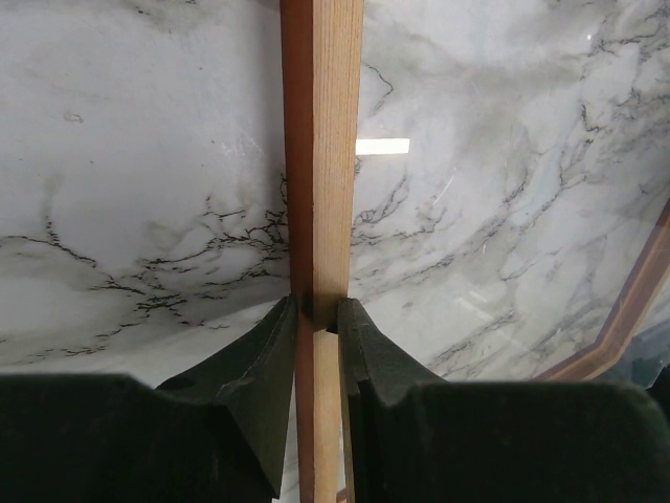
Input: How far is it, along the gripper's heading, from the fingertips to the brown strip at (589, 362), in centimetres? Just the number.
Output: 9.5
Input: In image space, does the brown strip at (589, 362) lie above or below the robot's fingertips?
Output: below
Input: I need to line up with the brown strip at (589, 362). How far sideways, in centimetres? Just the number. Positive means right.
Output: 25.4
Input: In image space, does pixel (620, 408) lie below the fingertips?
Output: yes
